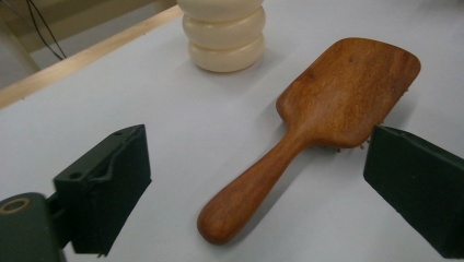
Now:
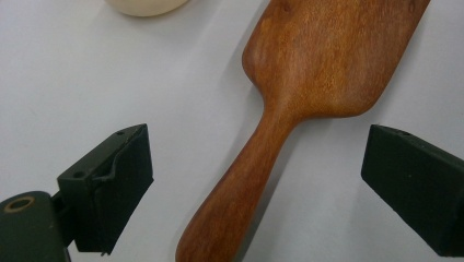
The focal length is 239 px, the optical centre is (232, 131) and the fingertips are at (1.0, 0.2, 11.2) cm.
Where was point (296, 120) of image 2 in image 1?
[307, 141]
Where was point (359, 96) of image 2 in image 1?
[352, 133]
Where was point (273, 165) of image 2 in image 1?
[285, 168]
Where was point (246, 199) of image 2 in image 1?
[261, 184]
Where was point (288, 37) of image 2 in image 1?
[309, 92]
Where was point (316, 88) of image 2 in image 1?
[323, 123]
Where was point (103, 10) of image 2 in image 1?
[186, 62]
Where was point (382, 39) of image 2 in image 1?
[371, 103]
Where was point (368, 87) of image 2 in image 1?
[359, 129]
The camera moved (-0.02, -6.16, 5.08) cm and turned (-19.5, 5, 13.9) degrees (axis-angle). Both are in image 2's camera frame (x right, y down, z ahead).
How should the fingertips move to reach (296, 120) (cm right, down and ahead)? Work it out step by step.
Match in image 1: (307, 141)
Lens distortion: small
With the camera's turn undone = (307, 141) rotated by (19.5, -5, -13.9) degrees = (278, 42)
Parallax in y = 42 - 120 = -78 px
Pixels from centre = 42 - 131 = -89 px
Depth = (focal length · move down - pixels from centre · move ahead) / parallax = (239 · (-6.16) - (-89) · 5.08) / (-78) = (-1472.24 - (-452.12)) / (-78) = -1020.12 / (-78) = 13.1 cm
Right of the camera = (x - centre x) · depth / focal length = (296 - 232) · 13.1 / 239 = 3.5 cm
Down from the camera = (y - centre y) · depth / focal length = (120 - 131) · 13.1 / 239 = -0.6 cm
From the fingertips = (right, down, depth) - fingertips = (3.5, -0.6, 13.1) - (1.0, 0.2, 11.2) = (2.5, -0.8, 1.9) cm
Between the fingers? no
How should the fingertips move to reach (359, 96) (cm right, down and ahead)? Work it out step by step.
Match in image 1: (352, 133)
Lens distortion: small
With the camera's turn undone = (352, 133) rotated by (19.5, -5, -13.9) degrees = (322, 23)
Parallax in y = 23 - 96 = -73 px
Pixels from centre = 23 - 131 = -108 px
Depth = (focal length · move down - pixels from centre · move ahead) / parallax = (239 · (-6.16) - (-108) · 5.08) / (-73) = (-1472.24 - (-548.64)) / (-73) = -923.6 / (-73) = 12.7 cm
Right of the camera = (x - centre x) · depth / focal length = (359 - 232) · 12.7 / 239 = 6.7 cm
Down from the camera = (y - centre y) · depth / focal length = (96 - 131) · 12.7 / 239 = -1.9 cm
From the fingertips = (right, down, depth) - fingertips = (6.7, -1.9, 12.7) - (1.0, 0.2, 11.2) = (5.7, -2.1, 1.5) cm
Between the fingers? no
